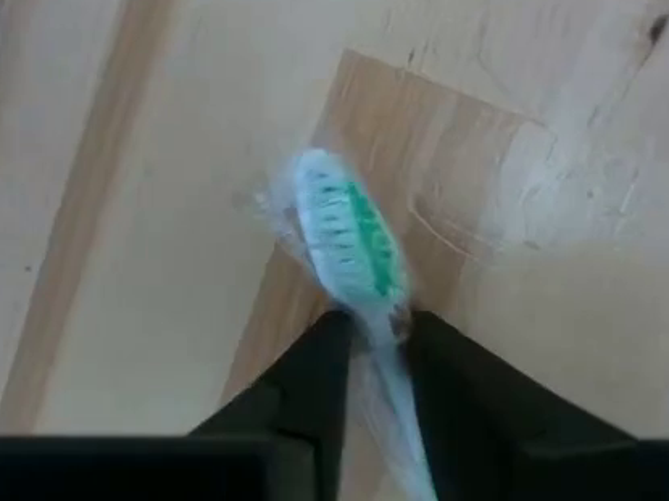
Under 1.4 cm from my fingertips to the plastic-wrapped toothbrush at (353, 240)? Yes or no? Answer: no
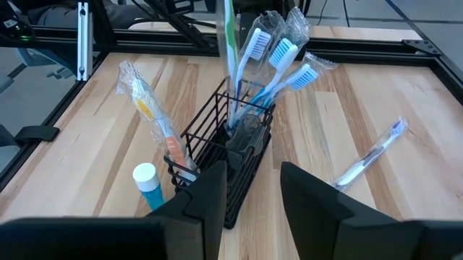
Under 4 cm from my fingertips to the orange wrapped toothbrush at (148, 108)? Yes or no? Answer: no
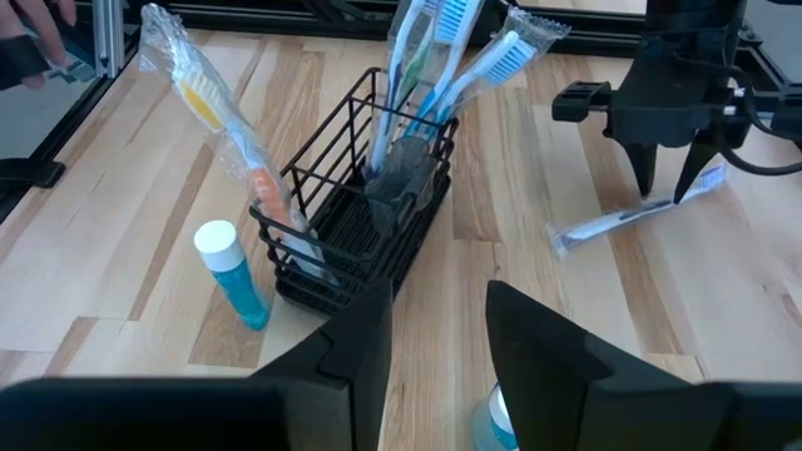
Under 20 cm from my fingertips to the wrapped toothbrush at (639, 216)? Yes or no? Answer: no
